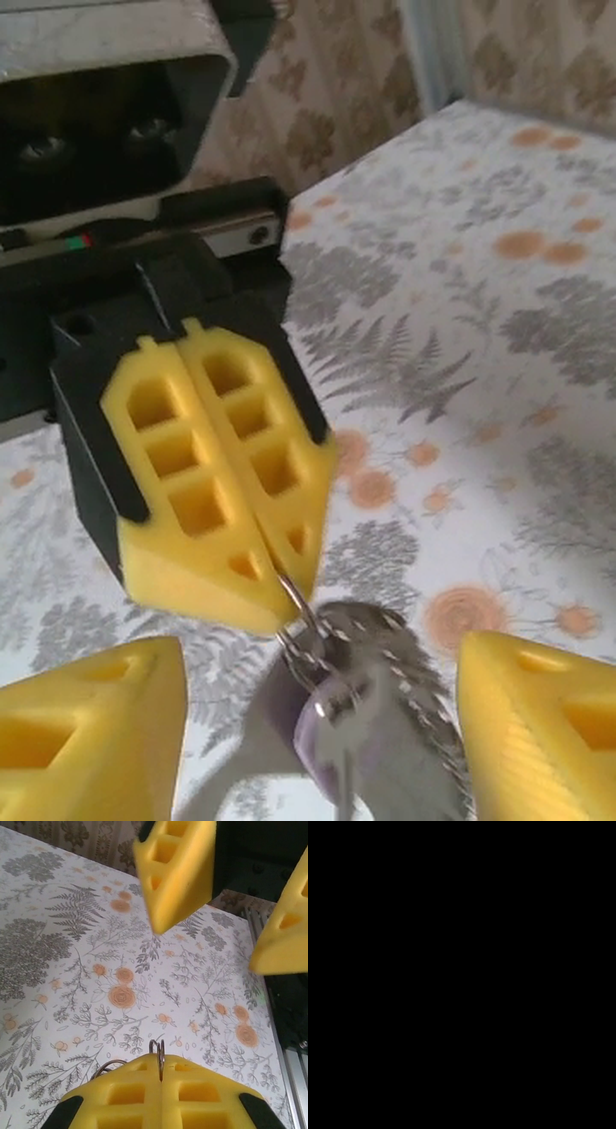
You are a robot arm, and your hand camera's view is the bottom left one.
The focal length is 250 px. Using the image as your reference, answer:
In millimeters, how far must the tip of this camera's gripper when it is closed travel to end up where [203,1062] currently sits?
261

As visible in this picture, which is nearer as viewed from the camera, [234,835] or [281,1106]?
[234,835]

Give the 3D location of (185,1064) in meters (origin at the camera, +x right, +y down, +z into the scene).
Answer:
(0.010, 0.029, 0.081)

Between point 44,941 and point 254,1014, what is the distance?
0.358 meters

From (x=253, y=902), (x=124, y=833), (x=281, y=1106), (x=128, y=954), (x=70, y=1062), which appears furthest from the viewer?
(x=253, y=902)

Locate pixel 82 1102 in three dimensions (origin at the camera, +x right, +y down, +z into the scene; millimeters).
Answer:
(-18, 31, 61)

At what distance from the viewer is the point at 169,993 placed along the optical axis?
392 mm

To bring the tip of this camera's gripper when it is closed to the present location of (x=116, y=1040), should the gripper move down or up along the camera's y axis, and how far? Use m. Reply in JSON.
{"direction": "down", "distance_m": 0.047}

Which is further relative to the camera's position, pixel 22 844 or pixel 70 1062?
pixel 22 844

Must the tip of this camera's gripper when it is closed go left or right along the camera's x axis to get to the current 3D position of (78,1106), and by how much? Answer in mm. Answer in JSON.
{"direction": "left", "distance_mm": 21}

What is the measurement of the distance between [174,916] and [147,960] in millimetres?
310

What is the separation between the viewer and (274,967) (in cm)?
8.3

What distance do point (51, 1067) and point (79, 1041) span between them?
41 millimetres

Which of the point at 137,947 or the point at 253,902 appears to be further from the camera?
the point at 253,902

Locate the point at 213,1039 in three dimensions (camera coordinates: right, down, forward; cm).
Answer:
(8.6, 9.3, 36.3)

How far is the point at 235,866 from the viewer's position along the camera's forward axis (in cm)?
14.2

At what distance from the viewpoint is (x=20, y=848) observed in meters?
0.513

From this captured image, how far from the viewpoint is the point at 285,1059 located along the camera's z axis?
1.265ft

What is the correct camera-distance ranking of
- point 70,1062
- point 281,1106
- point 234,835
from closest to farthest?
point 234,835, point 70,1062, point 281,1106

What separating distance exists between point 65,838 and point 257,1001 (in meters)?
0.580

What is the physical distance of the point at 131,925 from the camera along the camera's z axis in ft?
1.537

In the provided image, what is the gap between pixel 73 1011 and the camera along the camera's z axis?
32.1 centimetres

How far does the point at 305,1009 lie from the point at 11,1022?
0.452m

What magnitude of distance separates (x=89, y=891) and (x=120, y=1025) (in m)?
0.296

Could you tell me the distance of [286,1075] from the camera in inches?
14.20

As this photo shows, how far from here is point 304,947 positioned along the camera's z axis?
7.7 cm

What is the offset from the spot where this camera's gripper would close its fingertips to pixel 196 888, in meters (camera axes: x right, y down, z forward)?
(0.018, -0.077, 0.028)
